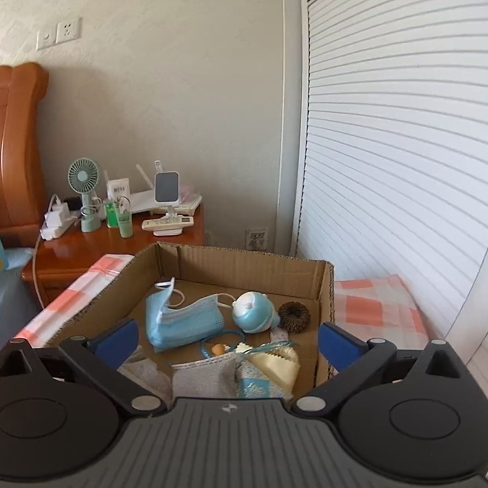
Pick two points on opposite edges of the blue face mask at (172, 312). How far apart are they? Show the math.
True span: about 8.4 cm
Opposite edges: (146, 321), (217, 299)
Span in the image = sqrt((217 - 146)^2 + (321 - 299)^2) = 74 px
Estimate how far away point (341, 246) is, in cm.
65.2
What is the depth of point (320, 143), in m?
0.710
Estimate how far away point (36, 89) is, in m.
0.576
